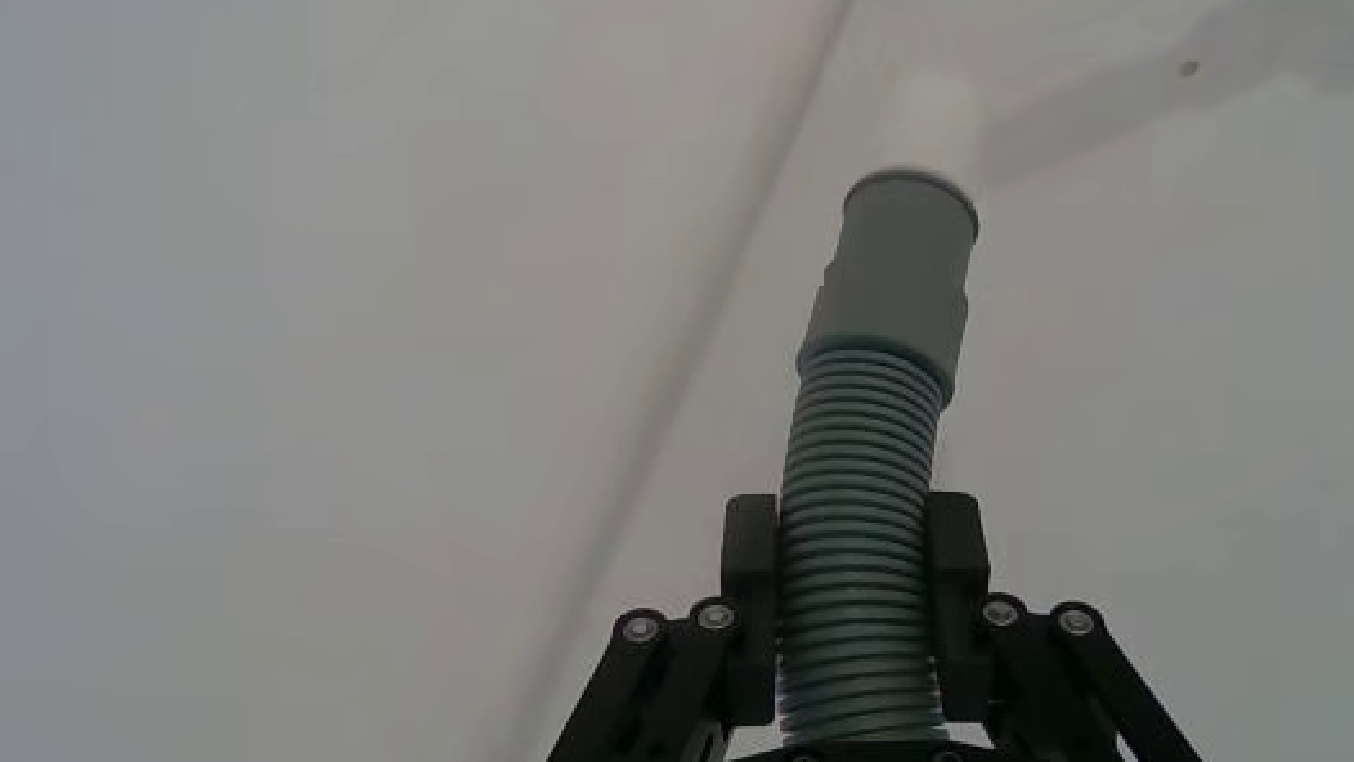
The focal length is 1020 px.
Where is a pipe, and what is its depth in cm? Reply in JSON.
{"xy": [863, 449], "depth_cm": 15.7}
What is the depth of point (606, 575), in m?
0.306
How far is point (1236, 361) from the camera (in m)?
0.239
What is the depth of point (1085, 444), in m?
0.247
